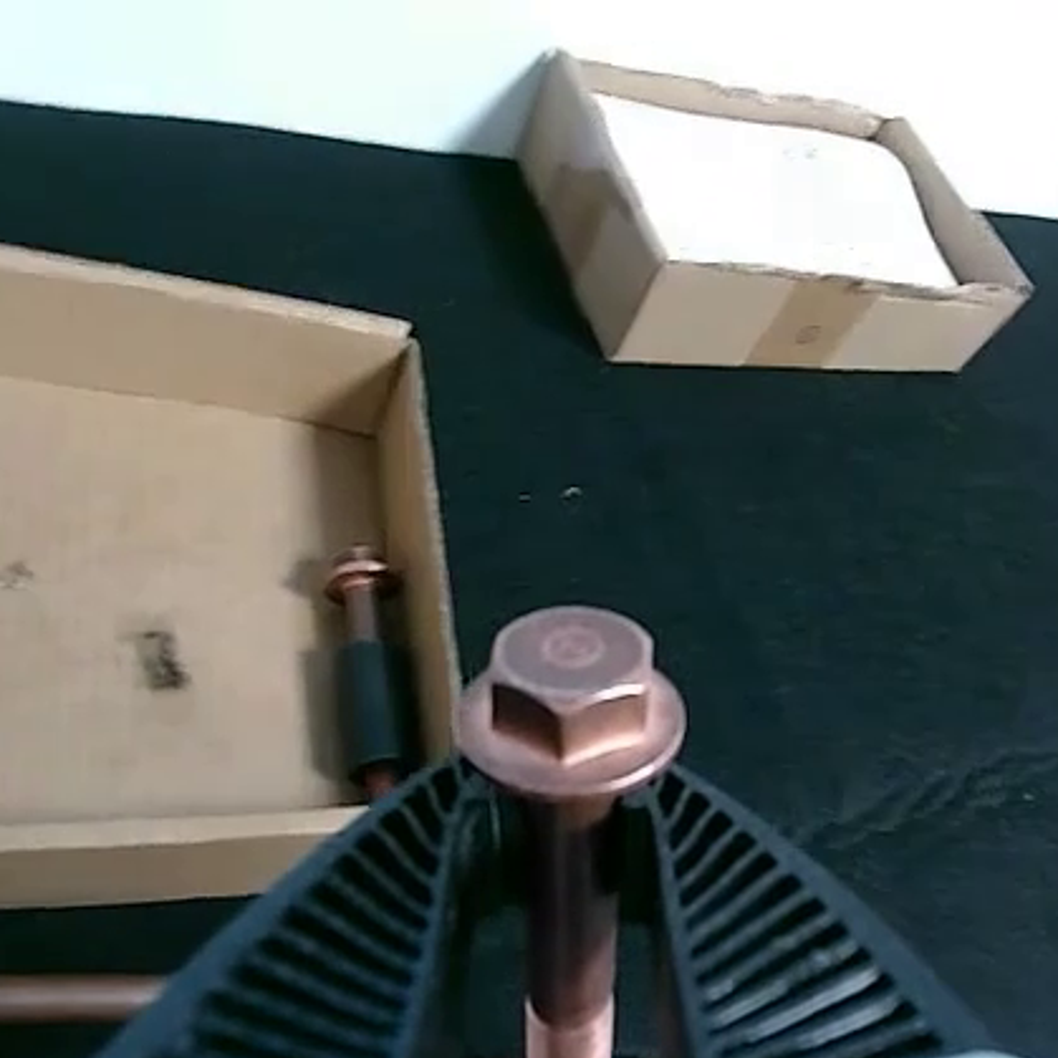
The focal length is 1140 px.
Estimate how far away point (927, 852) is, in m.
0.350
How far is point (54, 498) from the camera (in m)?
0.275
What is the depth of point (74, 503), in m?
0.276
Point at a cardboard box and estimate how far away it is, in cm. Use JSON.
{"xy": [132, 455], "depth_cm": 29.0}
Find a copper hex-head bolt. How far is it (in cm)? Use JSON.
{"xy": [571, 718], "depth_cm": 10.6}
